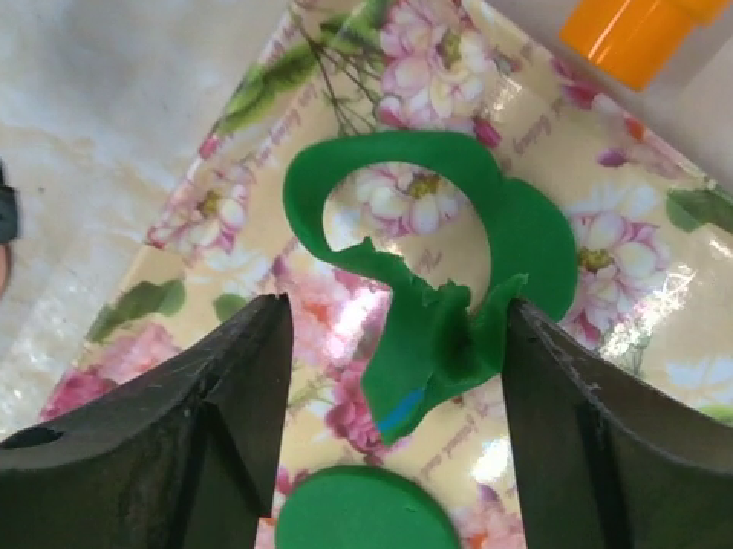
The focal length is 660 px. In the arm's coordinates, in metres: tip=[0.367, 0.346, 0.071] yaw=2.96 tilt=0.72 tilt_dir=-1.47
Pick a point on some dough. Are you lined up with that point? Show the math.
Dough: pixel (433, 335)
Where the gripper would land if lowered straight down: (432, 258)
Offset right in the picture ≈ 0.006 m
Offset up in the picture ≈ -0.015 m
Picture right, in the arm's axes = (cos(yaw), sin(yaw)) = (cos(2.96), sin(2.96)) = (-0.984, 0.181)
Picture up, in the arm's axes = (-sin(yaw), cos(yaw)) = (-0.181, -0.984)
Move = offset right * picture right + offset up * picture up = 0.006 * (-0.984, 0.181) + (-0.015) * (-0.181, -0.984) = (-0.003, 0.016) m
Target = tip + move = (0.367, 0.346) + (-0.003, 0.016) = (0.364, 0.362) m
Distance to move = sqrt((-0.003)^2 + 0.016^2) = 0.016 m
Lined up (within 0.02 m)? 0.016 < 0.02, so yes
